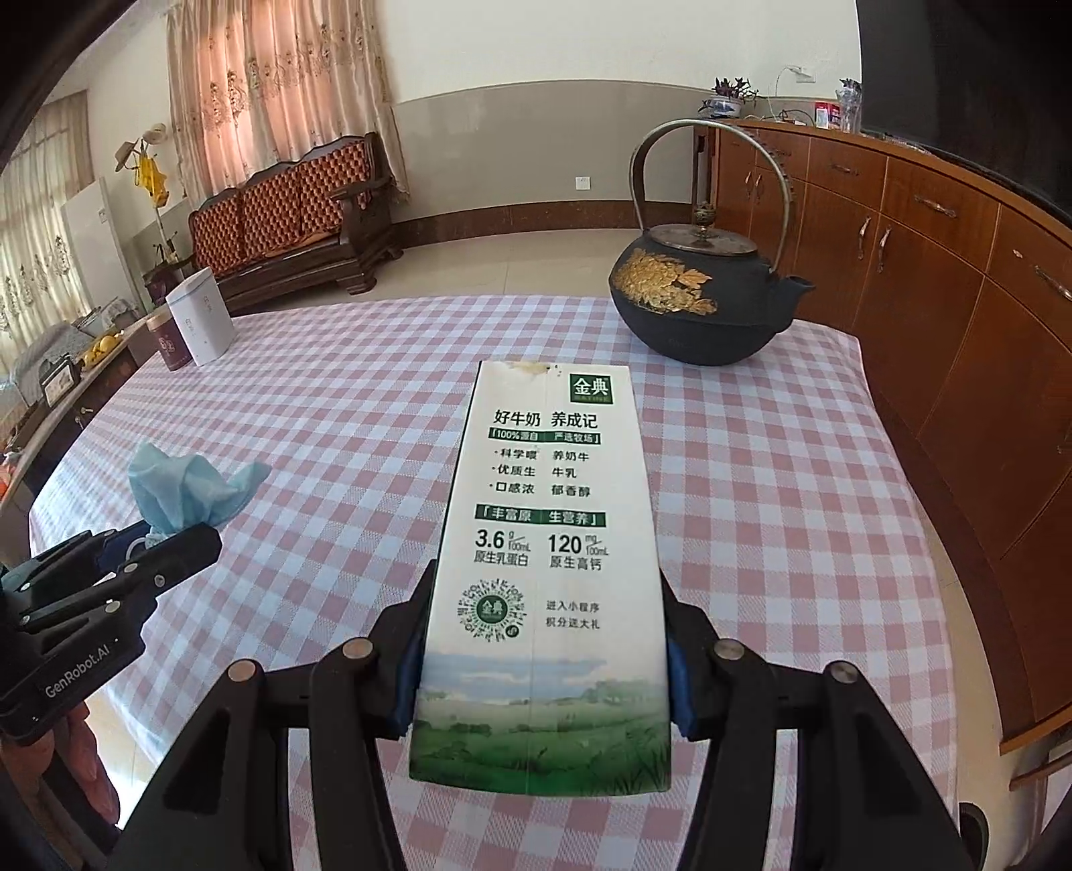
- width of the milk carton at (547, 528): 5 cm.
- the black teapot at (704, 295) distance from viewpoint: 24 cm.
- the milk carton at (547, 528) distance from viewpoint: 10 cm.
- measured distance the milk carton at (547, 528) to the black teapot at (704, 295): 22 cm.
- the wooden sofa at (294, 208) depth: 179 cm.
